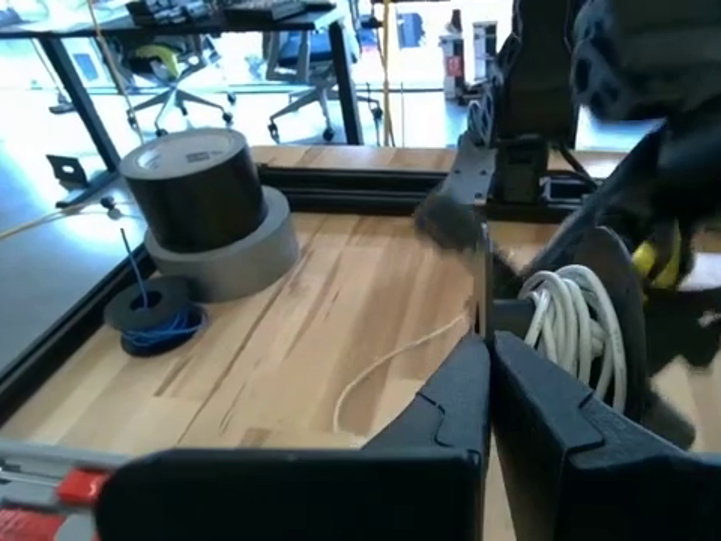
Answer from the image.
**Question:** Before I do anything, I need to know how wide the black spool at (191, 175) is.
**Answer:** 0.101 metres

